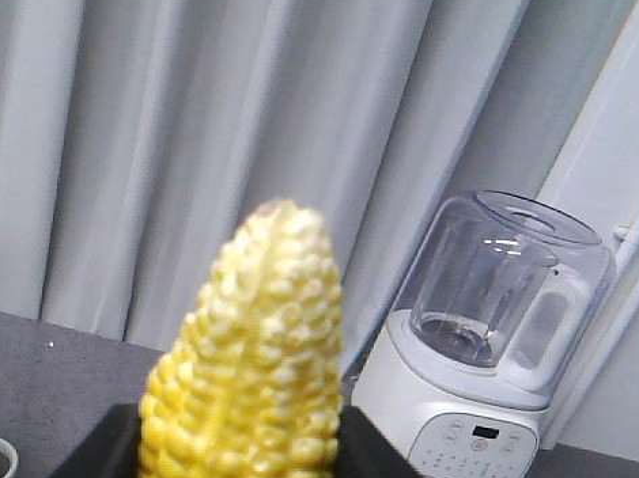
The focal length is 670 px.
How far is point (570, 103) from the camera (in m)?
0.857
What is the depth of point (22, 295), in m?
0.952
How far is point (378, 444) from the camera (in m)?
0.102
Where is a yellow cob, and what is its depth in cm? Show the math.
Location: (242, 399)
Edges: (142, 414), (337, 422)
Span in pixels = √((337 - 142)² + (422 - 414)²) = 195 px
Physical span ≈ 3.2 cm
Depth = focal length × physical span / span in pixels = 670 × 3.2 / 195 = 11.0 cm
